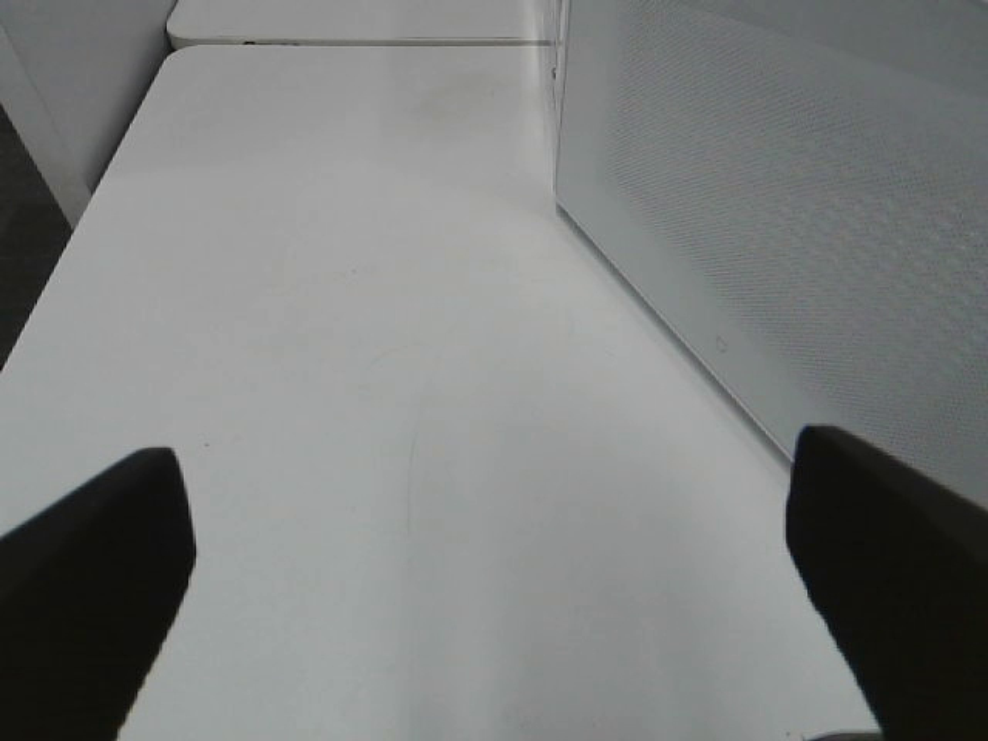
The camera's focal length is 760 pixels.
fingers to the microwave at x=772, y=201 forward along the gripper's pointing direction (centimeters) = 24.9
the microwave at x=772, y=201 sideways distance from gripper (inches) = right by 5.3
